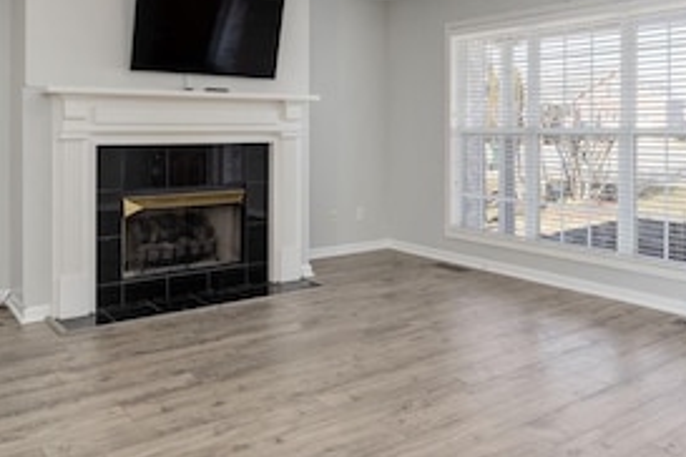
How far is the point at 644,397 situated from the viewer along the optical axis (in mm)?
3132

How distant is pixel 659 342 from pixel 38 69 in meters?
3.95

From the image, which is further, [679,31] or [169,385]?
[679,31]

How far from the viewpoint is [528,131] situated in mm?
5292

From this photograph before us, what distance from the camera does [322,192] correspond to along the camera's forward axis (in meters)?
6.07

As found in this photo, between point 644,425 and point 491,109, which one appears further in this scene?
point 491,109

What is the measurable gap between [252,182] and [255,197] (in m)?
0.12

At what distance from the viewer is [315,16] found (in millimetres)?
5839

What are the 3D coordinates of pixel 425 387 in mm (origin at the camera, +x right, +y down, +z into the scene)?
(378, 707, 3232)

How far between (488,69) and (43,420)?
4.25 m

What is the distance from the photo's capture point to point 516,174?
17.9ft

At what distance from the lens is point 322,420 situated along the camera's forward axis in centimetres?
290

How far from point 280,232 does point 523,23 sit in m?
2.50

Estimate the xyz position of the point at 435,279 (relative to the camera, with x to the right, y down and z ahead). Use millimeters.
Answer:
(712, 361, 5295)

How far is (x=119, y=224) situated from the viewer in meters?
4.44

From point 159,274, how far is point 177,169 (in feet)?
2.39

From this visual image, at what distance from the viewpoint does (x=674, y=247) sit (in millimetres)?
4453

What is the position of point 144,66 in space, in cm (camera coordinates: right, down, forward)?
(-132, -109, 434)

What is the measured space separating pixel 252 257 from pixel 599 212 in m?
2.55

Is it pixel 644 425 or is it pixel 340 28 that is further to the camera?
pixel 340 28

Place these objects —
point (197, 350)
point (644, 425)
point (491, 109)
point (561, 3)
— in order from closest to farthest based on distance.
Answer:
point (644, 425) < point (197, 350) < point (561, 3) < point (491, 109)

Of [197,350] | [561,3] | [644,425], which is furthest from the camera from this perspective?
[561,3]

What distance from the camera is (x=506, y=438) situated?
9.03ft
